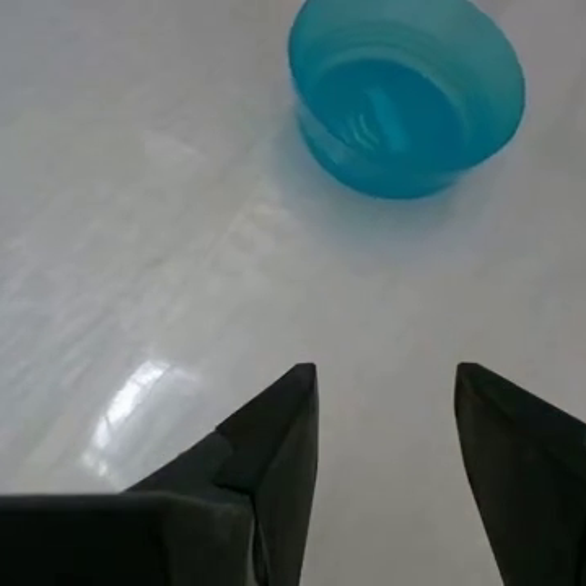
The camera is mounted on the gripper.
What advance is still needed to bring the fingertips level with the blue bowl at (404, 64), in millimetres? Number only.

240

